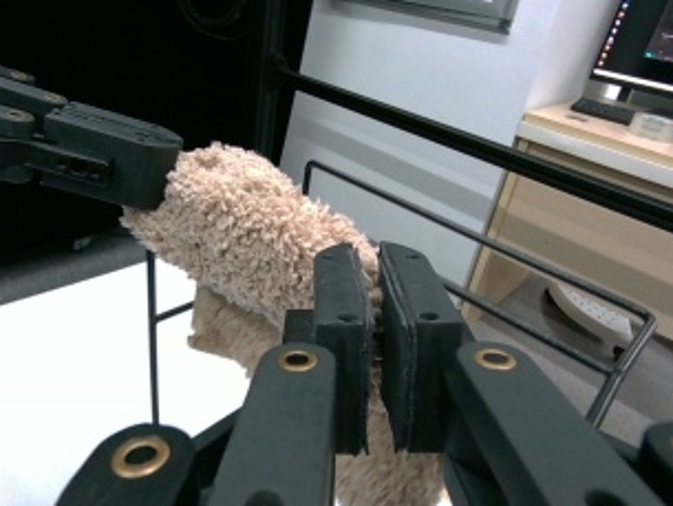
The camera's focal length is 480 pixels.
distance camera the spot at (488, 20)
1.2 m
i need the depth for the spot at (625, 420)
1.4 m
How far from the camera would you say the spot at (444, 257) is?
1.5 m
what depth is the spot at (36, 266) at
1.6 m
